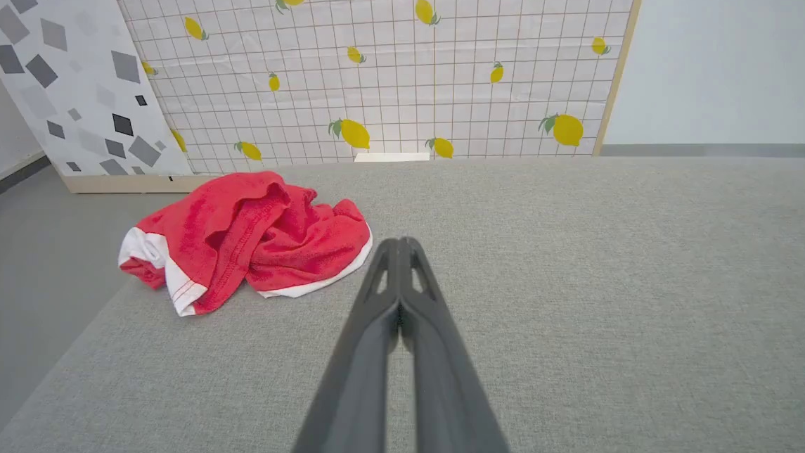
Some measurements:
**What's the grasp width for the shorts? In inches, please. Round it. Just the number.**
4

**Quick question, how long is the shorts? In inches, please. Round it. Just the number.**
9

